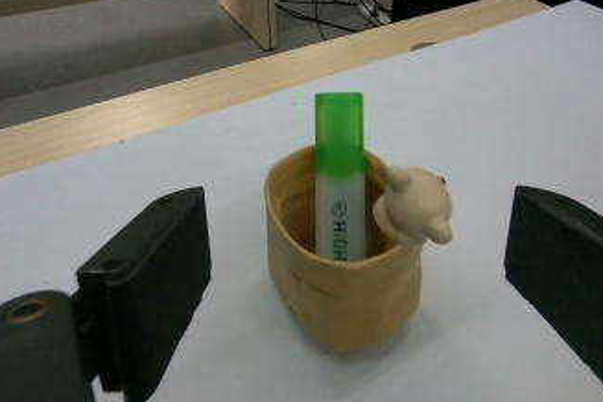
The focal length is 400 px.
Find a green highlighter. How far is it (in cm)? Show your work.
Position in the image: (338, 176)
Edge pixels: (316, 177), (364, 177)
Apparent span = 364 - 316 = 48 px
Real span: about 2.3 cm
Depth = focal length * real span / apparent span = 400 * 2.3 / 48 = 19.2 cm
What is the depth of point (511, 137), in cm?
34.6
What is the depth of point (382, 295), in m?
0.178
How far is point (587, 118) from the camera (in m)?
0.369
